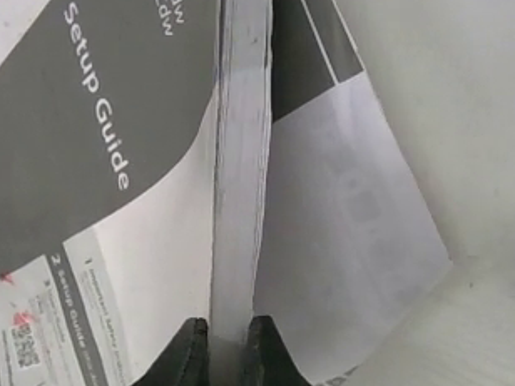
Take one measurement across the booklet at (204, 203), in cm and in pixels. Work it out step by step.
Actual span ≈ 18.1 cm
Endpoints: (7, 56), (384, 338)
Apparent span = √((384 − 7)² + (338 − 56)²) = 471 px
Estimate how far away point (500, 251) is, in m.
0.214
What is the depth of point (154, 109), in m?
0.218
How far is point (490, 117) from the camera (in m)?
0.213
